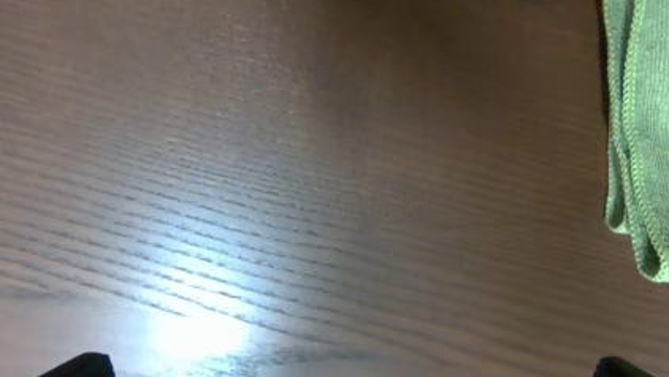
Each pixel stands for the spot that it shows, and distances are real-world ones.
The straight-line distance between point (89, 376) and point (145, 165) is 16.1 cm.
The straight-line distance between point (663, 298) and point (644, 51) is 12.6 cm.
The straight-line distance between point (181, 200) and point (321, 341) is 9.6 cm.
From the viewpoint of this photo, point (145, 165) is 23.6 cm away.
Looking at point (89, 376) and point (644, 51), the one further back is point (644, 51).
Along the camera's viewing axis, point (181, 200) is 23.9 cm out.
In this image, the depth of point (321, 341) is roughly 25.5 cm.
